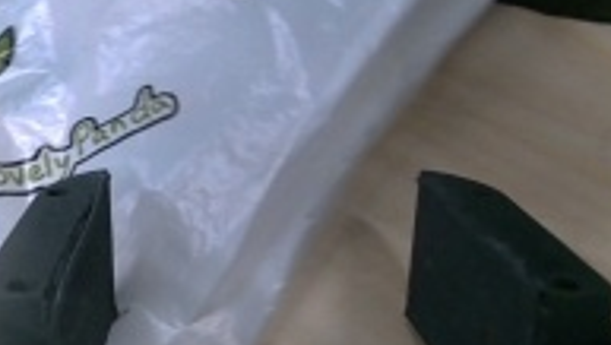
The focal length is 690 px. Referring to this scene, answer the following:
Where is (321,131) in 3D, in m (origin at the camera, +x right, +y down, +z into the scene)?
(0.002, -0.007, 0.122)

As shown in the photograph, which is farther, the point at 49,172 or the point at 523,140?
the point at 523,140

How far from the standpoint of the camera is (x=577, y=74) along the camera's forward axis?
14.2 cm

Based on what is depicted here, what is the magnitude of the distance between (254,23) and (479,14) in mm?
51

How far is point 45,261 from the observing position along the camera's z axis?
0.07 m

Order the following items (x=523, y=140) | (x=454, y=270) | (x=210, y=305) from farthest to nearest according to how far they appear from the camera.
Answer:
(x=523, y=140)
(x=210, y=305)
(x=454, y=270)

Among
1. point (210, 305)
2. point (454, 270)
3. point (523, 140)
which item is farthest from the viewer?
point (523, 140)

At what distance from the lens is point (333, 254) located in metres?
0.12

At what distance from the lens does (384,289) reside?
12.1 centimetres

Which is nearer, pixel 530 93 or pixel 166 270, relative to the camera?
pixel 166 270

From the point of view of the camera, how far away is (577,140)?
134 millimetres

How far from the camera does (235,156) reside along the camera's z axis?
0.12m

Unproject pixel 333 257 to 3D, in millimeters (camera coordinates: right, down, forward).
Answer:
(4, 15, 122)

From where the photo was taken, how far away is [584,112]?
138mm

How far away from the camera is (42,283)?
68mm

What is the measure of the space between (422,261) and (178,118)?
0.04 m

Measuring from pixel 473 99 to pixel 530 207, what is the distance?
23 millimetres

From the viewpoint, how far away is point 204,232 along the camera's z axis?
114 millimetres

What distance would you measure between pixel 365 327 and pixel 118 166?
1.94 inches

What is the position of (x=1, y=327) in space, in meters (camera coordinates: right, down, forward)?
(-0.030, 0.015, 0.064)

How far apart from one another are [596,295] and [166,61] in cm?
7.1

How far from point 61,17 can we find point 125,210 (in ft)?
0.15
